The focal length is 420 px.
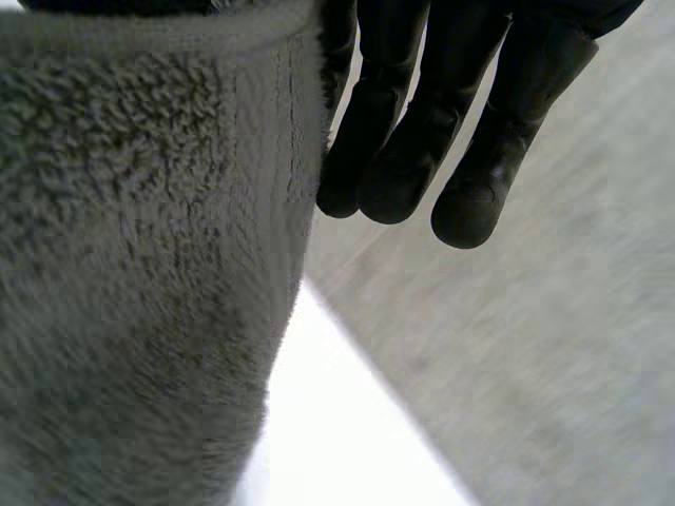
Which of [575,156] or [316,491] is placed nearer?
[316,491]

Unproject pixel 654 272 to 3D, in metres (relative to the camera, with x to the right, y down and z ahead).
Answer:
(0.407, 0.029, 0.522)

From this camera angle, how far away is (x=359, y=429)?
0.550m

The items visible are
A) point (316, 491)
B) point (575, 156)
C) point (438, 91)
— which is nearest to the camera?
point (438, 91)

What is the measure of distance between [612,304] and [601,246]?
7.8 centimetres

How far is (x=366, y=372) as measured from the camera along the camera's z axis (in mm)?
669

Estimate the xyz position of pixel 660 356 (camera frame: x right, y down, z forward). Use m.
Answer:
(0.412, 0.135, 0.518)

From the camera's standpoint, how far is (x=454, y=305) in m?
0.643

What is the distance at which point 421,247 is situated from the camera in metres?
0.669

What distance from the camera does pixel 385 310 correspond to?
697 mm

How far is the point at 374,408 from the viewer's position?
0.613 meters

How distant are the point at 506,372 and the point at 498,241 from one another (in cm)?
19.2

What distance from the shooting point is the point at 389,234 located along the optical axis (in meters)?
0.695

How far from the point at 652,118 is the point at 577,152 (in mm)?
90

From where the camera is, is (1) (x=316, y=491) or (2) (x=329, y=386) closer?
(1) (x=316, y=491)

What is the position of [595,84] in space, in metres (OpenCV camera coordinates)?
(0.353, -0.223, 0.555)

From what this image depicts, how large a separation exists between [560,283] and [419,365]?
0.244 m

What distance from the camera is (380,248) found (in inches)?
27.69

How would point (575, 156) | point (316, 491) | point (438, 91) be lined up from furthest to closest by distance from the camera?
1. point (575, 156)
2. point (316, 491)
3. point (438, 91)

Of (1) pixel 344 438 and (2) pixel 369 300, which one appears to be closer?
(1) pixel 344 438

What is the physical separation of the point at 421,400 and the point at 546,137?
0.438m

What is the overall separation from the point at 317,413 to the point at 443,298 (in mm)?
266

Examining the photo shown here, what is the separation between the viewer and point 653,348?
522mm
